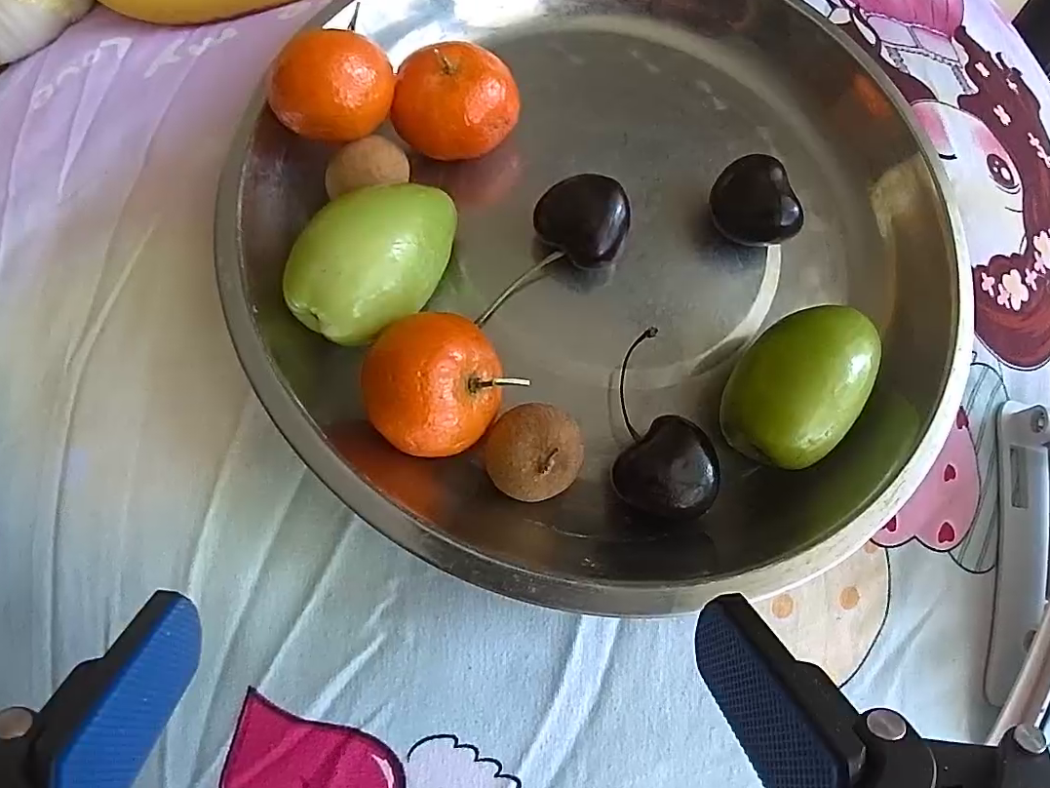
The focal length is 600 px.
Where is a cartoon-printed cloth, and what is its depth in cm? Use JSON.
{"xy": [408, 778], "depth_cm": 14.4}
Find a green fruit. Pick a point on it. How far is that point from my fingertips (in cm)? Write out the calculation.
Where the fingertips would meet: at (448, 585), depth ≈ 12.9 cm
Green fruit: at (374, 254), depth ≈ 14.7 cm
Forward = object depth − fingertip depth = 14.7 − 12.9 = 1.8 cm
Right of the fingertips ≈ -1.8 cm
Down from the fingertips ≈ -7.9 cm
Distance = √(forward² + right² + down²) = √(1.8² + (-1.8)² + (-7.9)²) = 8.3 cm
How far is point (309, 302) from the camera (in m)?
0.149
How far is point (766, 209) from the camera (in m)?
0.152
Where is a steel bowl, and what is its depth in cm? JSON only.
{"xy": [656, 64], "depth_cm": 18.8}
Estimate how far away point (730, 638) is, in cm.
8.8
